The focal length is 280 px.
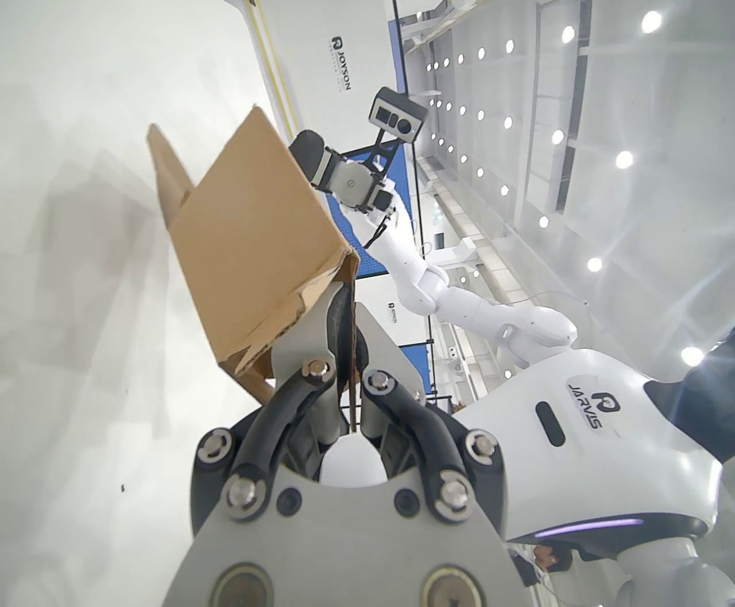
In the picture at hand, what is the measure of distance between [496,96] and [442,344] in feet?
15.036

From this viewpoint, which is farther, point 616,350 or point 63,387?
point 616,350

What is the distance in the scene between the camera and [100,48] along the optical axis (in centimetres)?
18.7

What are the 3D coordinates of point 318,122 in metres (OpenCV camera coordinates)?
(-0.321, -1.824, 2.652)

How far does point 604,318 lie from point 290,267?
4984 millimetres

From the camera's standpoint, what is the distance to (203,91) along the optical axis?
12.73 inches

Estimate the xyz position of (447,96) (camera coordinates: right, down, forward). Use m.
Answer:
(2.128, -4.718, 5.909)

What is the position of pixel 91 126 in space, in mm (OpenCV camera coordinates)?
(-188, -131, 181)

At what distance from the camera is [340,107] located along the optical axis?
2.548m

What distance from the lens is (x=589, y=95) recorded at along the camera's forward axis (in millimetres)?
3088

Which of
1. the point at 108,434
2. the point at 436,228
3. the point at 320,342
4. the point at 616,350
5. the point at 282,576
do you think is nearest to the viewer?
the point at 282,576

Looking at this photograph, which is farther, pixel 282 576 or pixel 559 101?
pixel 559 101

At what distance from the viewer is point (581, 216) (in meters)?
3.679

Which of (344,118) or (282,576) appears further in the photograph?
(344,118)

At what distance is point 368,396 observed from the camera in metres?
0.086

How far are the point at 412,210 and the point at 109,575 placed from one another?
3306mm

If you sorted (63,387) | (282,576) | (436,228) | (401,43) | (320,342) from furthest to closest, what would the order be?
(436,228)
(401,43)
(63,387)
(320,342)
(282,576)

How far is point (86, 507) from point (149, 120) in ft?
0.997

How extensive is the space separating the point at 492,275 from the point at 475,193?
2061 mm

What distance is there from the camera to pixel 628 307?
10.672 ft

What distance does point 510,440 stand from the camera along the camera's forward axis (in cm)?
43.0

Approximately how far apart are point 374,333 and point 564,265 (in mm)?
5273

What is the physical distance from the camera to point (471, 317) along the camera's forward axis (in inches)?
22.88
